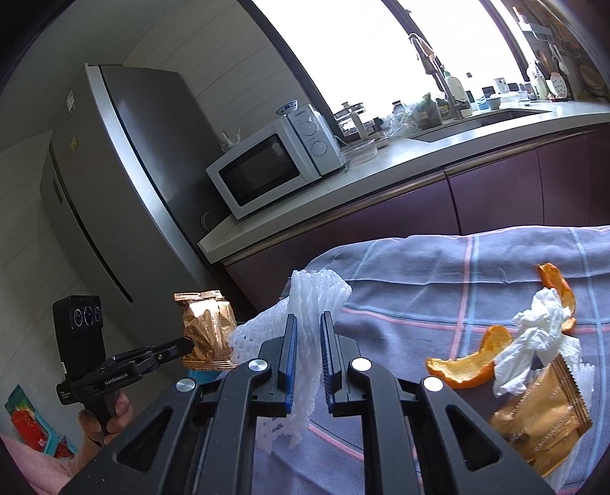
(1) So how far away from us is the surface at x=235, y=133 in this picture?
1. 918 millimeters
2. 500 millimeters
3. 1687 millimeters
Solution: 1
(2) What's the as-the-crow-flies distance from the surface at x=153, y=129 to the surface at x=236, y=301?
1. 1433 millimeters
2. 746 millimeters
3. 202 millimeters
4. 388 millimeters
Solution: 2
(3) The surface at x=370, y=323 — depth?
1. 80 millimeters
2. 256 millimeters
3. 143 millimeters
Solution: 2
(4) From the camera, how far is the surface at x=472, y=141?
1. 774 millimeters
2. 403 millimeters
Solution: 2
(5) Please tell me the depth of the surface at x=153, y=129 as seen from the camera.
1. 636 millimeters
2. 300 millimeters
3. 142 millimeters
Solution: 1
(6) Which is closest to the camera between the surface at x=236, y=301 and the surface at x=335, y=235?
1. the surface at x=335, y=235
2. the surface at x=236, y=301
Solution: 1
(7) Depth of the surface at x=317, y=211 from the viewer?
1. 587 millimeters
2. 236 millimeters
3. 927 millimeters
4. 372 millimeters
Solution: 1
